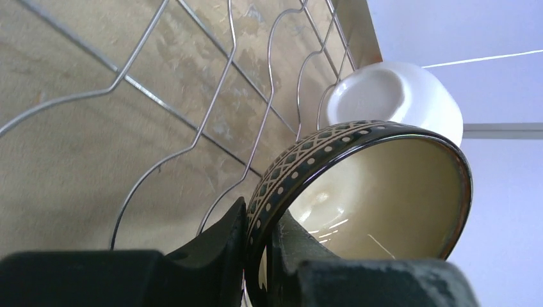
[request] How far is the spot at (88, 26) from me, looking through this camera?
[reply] about 0.123 metres
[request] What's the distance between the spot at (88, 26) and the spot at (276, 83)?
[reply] about 0.154 metres
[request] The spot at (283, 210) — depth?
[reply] about 0.098 metres
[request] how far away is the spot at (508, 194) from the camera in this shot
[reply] about 0.561 metres
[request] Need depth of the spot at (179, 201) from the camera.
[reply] about 0.167 metres
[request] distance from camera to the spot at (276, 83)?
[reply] about 0.251 metres
